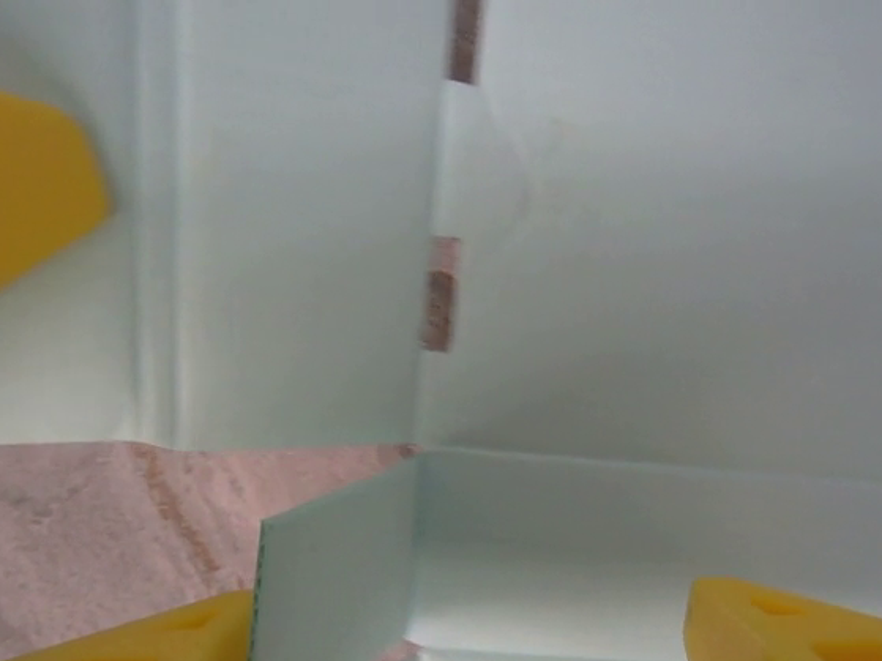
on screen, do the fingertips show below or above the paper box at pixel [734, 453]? below
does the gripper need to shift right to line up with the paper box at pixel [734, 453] yes
